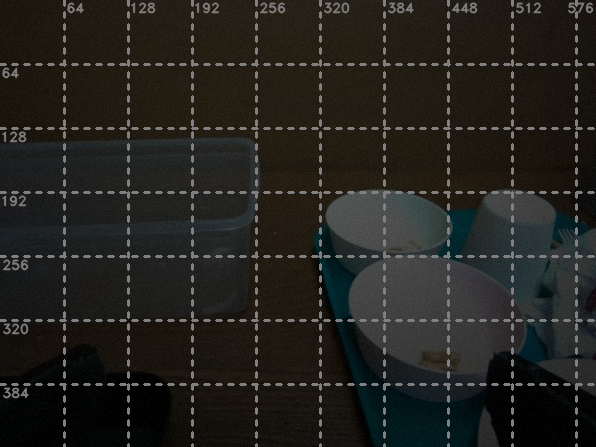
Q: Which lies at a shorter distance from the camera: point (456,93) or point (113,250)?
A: point (113,250)
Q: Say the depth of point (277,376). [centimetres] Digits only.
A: 29.2
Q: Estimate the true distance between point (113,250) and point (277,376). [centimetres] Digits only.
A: 15.1
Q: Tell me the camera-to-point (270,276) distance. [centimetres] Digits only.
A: 39.5
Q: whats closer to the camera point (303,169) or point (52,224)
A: point (52,224)
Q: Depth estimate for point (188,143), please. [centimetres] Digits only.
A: 42.1
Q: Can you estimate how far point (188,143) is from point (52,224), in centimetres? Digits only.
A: 18.8
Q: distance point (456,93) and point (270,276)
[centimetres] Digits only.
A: 38.6
